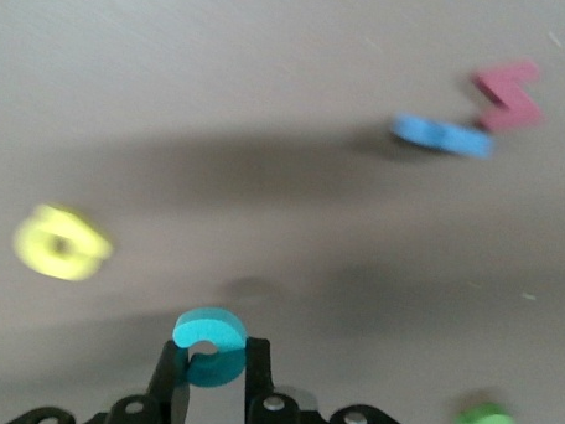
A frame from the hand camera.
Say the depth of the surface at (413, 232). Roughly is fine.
roughly 206 millimetres

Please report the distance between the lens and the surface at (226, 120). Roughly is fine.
roughly 181 millimetres

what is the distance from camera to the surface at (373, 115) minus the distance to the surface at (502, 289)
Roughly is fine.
roughly -31 millimetres

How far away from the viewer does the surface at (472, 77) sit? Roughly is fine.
roughly 190 millimetres

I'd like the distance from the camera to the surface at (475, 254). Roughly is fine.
roughly 213 millimetres

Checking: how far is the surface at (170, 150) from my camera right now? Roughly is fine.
roughly 182 millimetres

